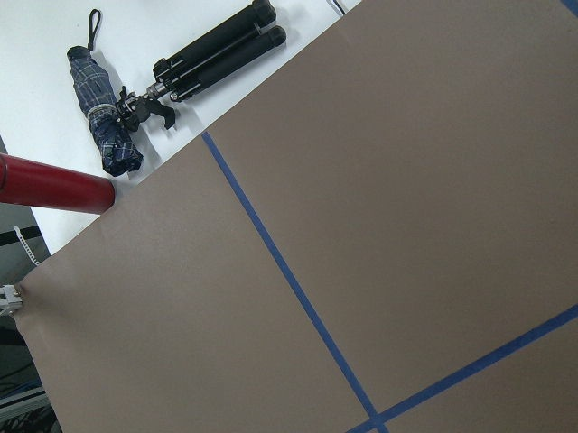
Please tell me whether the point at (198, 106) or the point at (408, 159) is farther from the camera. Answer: The point at (198, 106)
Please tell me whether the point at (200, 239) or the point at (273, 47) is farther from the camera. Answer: The point at (273, 47)
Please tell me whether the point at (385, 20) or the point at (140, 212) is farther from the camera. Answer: The point at (140, 212)
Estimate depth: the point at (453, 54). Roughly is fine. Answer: Approximately 451mm
